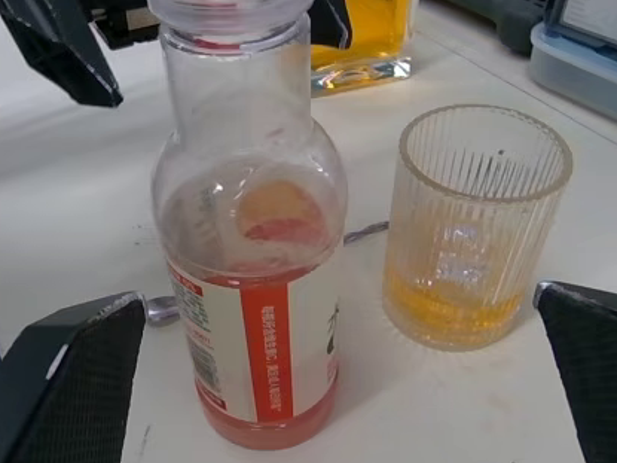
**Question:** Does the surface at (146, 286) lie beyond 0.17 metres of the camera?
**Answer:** Yes.

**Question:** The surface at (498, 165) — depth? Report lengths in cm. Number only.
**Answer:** 26.8

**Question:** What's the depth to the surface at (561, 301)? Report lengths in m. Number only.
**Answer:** 0.097

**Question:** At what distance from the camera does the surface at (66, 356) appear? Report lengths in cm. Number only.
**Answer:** 6.9

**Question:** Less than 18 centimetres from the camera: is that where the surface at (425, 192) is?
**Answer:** No.

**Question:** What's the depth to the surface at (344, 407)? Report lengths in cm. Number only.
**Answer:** 25.4

